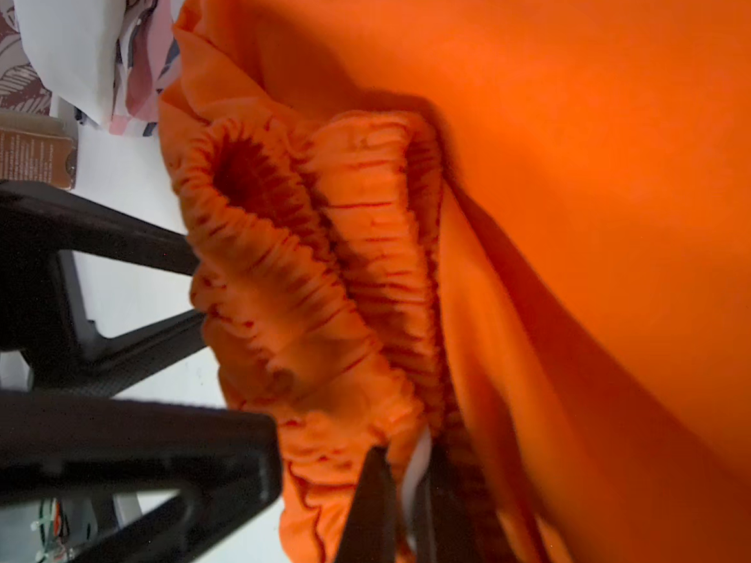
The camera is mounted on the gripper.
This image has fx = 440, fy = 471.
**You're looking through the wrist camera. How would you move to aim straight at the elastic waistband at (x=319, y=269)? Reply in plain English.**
Shift 1.8 cm left and 4.0 cm up.

